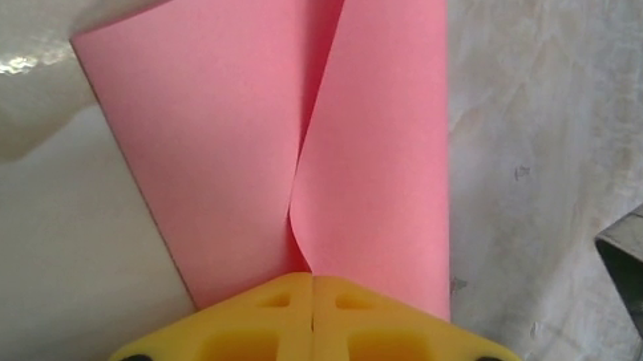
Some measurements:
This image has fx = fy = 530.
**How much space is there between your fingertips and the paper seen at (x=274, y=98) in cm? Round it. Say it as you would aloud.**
Four centimetres

